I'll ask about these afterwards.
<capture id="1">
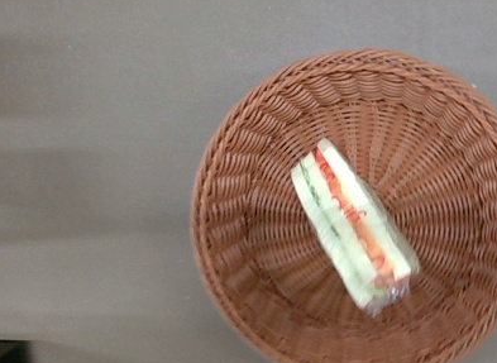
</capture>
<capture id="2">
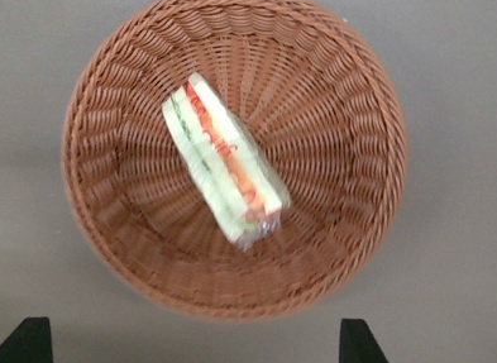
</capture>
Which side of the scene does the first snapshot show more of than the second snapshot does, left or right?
Left

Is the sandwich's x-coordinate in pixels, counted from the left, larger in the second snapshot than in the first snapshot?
No

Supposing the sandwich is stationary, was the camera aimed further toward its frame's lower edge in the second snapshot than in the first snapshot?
Yes

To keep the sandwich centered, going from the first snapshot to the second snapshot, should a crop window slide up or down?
Up

